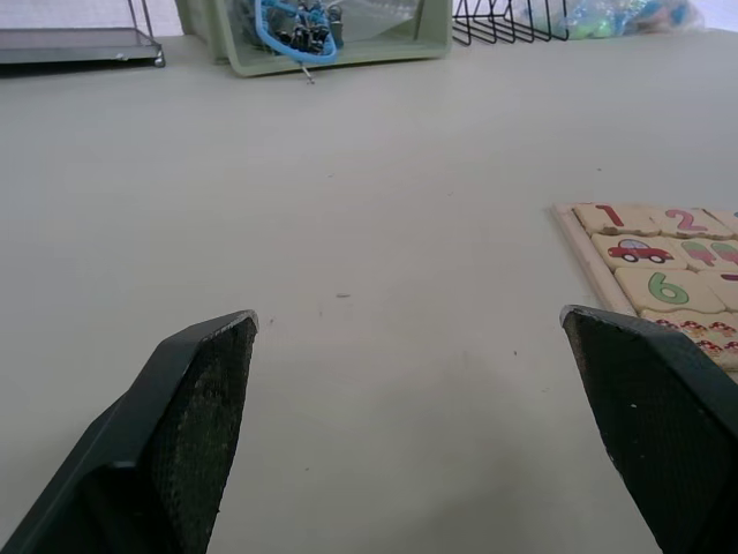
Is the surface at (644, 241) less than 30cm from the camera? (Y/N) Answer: Y.
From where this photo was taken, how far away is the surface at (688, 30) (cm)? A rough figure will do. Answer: 73cm.
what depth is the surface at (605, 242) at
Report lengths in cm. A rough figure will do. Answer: 22cm.
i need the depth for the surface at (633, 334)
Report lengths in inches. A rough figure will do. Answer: 3in.
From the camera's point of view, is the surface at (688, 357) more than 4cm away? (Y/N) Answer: Y.
